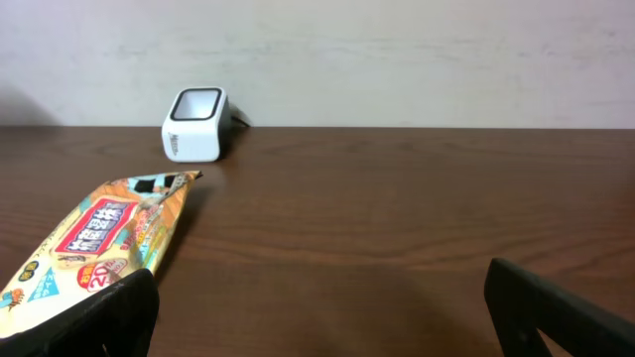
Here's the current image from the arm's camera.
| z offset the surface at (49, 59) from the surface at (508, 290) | 509 mm |
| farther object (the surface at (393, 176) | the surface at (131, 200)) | The surface at (393, 176) |
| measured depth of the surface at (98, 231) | 310 mm |
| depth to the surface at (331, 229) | 362 mm |
